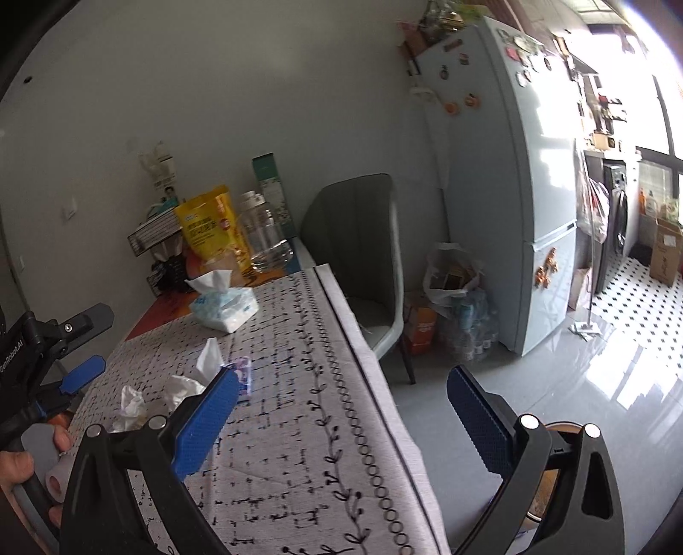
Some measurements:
The spot at (221,322) appears at a camera distance of 0.456 m.
The spot at (560,375) sits 0.838 m from the camera.
The nearer to the camera, of the spot at (386,152) and the spot at (293,373), is the spot at (293,373).
The spot at (559,362) appears at a camera distance of 0.896 m.
By my estimate, the spot at (302,455) is 0.219 m from the camera.
